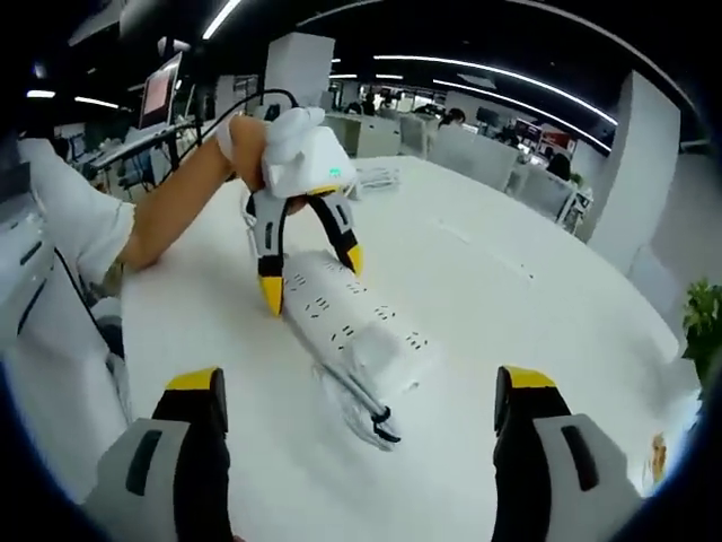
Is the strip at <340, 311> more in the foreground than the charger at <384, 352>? no
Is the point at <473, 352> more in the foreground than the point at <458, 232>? yes
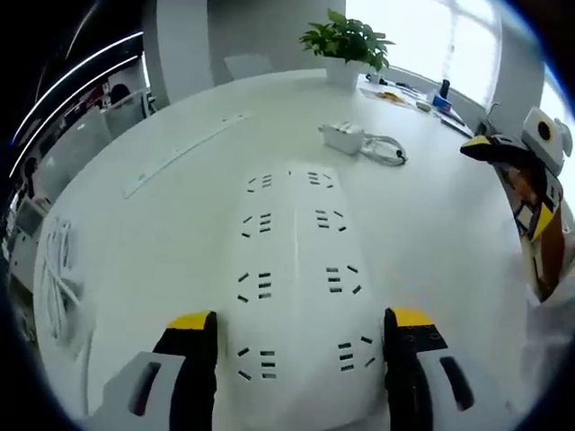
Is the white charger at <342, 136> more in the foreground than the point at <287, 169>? no
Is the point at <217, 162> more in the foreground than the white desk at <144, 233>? no
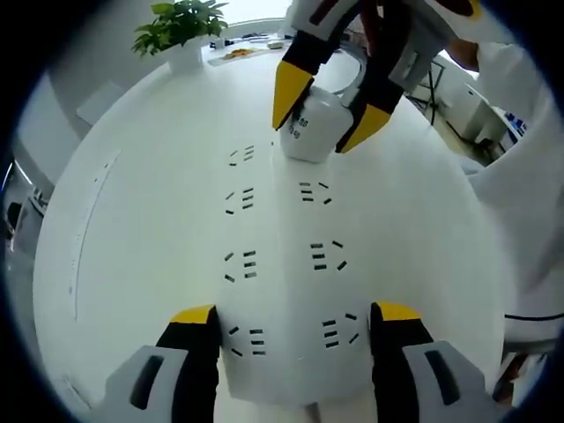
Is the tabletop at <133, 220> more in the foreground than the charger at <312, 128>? no
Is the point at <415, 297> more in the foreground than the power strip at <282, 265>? no
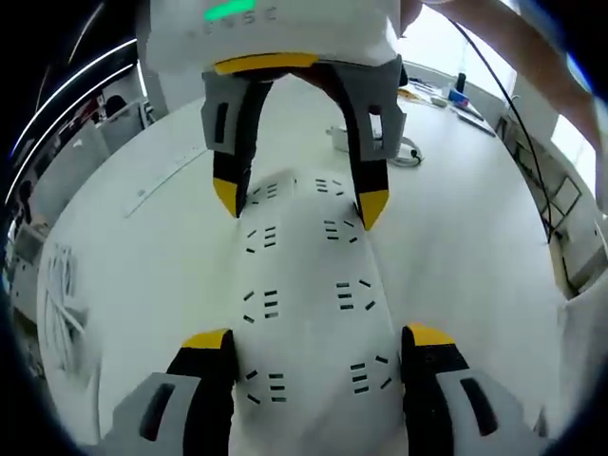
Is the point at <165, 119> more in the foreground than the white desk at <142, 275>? no
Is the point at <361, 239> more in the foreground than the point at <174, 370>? no
